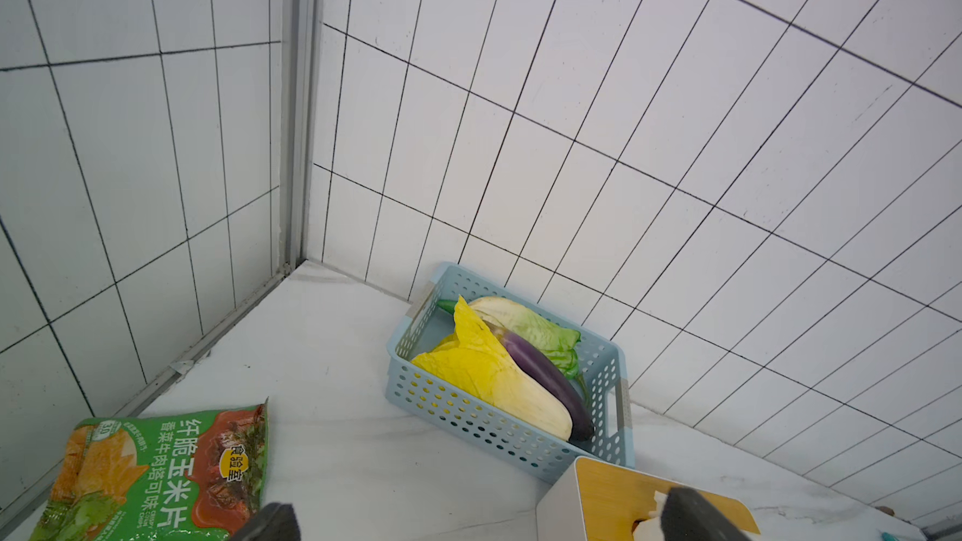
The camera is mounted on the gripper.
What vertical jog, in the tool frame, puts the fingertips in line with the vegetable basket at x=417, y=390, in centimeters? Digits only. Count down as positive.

17.5

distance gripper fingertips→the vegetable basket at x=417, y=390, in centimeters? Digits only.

32.0

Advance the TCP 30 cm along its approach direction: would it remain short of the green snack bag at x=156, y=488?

No.

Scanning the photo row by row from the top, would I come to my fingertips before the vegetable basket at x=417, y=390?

No.

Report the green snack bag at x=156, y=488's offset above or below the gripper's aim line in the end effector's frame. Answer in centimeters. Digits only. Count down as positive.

15.5

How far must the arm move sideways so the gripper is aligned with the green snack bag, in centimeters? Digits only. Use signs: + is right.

-23.3

